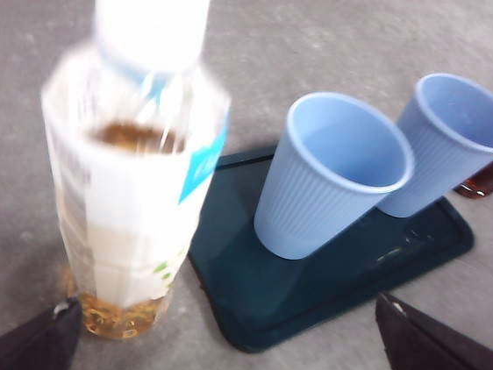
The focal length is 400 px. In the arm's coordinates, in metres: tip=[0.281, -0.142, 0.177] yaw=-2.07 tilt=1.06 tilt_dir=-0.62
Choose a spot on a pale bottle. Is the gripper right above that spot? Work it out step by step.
Pale bottle: pixel (132, 175)
Going straight down, the gripper lands: below the picture
Offset right in the picture ≈ -0.036 m
Offset up in the picture ≈ 0.035 m
Picture right, in the arm's axes = (cos(yaw), sin(yaw)) = (cos(-2.07), sin(-2.07)) = (-0.479, -0.878)
Picture up, in the arm's axes = (-sin(yaw), cos(yaw)) = (0.878, -0.479)
Move = offset right · picture right + offset up · picture up = -0.036 · (-0.479, -0.878) + 0.035 · (0.878, -0.479) = (0.048, 0.015) m
Target = tip + move = (0.281, -0.142) + (0.048, 0.015) = (0.329, -0.127) m
Distance to move = √(0.048² + 0.015²) = 0.050 m
Lined up (within 0.02 m)? 0.050 ≥ 0.02, so no
